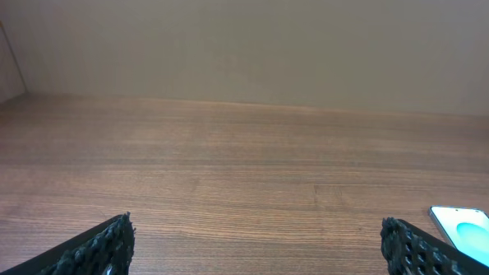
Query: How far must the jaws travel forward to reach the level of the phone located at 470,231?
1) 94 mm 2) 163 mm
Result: 2) 163 mm
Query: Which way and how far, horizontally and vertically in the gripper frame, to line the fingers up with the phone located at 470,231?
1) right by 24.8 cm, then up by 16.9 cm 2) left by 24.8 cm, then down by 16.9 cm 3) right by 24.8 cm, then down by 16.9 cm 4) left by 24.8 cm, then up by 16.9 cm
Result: 3) right by 24.8 cm, then down by 16.9 cm
